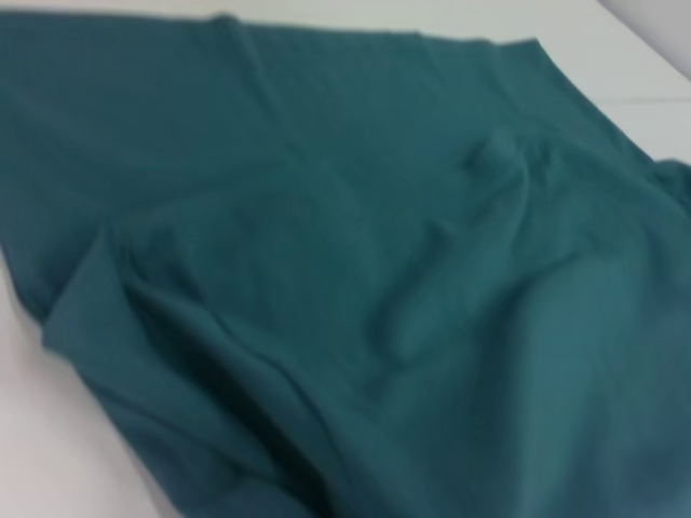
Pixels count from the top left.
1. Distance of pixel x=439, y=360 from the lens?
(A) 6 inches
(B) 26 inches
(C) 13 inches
C
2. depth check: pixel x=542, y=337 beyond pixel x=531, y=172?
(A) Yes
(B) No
B
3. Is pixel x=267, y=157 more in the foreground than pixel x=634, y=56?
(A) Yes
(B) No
A
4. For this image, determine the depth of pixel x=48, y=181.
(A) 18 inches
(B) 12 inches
B
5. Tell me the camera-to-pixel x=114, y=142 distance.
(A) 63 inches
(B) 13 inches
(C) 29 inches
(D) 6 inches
B
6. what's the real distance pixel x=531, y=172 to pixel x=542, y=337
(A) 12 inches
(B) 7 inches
B
